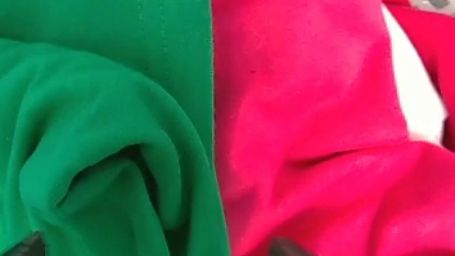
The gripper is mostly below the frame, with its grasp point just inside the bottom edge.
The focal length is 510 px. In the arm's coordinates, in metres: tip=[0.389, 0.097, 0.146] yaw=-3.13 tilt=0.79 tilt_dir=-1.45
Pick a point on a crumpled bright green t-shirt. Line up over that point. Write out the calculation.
Crumpled bright green t-shirt: at (57, 143)
Where the gripper would land: (160, 246)
Offset right in the picture ~ -0.022 m
Offset up in the picture ~ 0.031 m
Picture right, in the arm's axes = (cos(yaw), sin(yaw)) = (cos(-3.13), sin(-3.13)) = (-1.000, -0.012)
Picture up, in the arm's axes = (-sin(yaw), cos(yaw)) = (0.012, -1.000)
Move = offset right * picture right + offset up * picture up = -0.022 * (-1.000, -0.012) + 0.031 * (0.012, -1.000) = (0.022, -0.031) m
Target = tip + move = (0.389, 0.097) + (0.022, -0.031) = (0.411, 0.066) m
Distance to move = sqrt(0.022**2 + (-0.031)**2) = 0.038 m
Lined up to begin with (within 0.02 m)? 0.038 >= 0.02, so no
